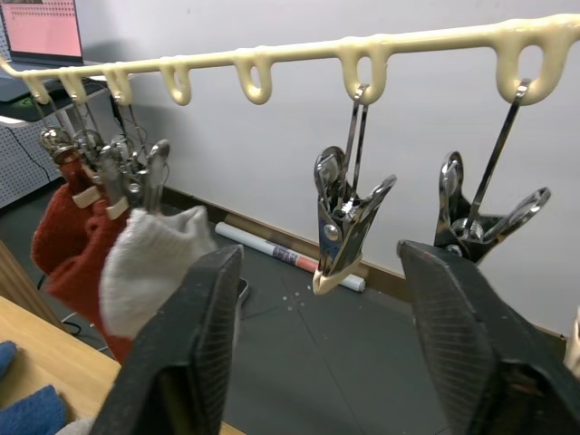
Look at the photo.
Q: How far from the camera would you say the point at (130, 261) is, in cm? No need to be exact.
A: 20 centimetres
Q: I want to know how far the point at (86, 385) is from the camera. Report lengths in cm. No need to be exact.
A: 31 centimetres
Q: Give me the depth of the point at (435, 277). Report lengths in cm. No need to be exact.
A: 8 centimetres
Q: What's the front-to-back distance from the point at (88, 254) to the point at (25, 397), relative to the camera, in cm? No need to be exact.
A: 8 centimetres
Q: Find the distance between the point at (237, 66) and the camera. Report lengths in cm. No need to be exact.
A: 16 centimetres
